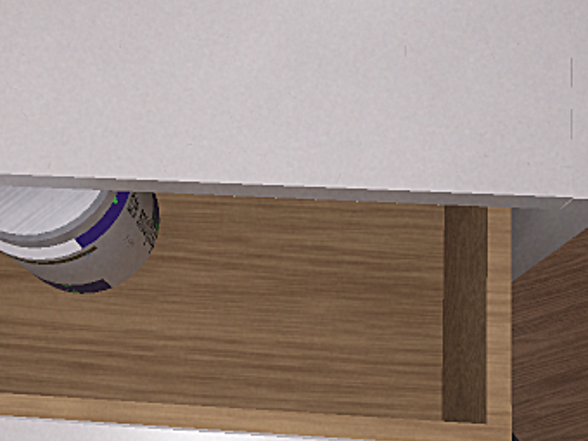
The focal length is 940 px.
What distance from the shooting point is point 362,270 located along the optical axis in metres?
0.42

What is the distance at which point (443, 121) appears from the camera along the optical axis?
303mm

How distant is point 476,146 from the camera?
30.1 cm

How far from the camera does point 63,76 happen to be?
12.02 inches

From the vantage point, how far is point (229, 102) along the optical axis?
304 millimetres
